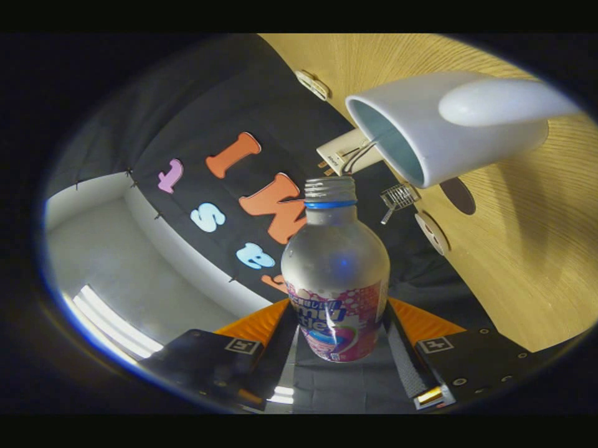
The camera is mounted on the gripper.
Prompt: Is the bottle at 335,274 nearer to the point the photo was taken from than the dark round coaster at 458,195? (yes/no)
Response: yes

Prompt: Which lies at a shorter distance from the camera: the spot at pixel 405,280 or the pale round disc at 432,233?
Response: The pale round disc at 432,233.

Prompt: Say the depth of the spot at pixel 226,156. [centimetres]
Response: Around 86.5 centimetres.

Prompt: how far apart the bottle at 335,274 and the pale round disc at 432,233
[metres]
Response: The distance is about 0.562 metres.

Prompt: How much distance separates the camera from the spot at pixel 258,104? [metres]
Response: Roughly 0.725 metres.

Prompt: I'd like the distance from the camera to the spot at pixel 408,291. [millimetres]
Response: 1043 millimetres, roughly.

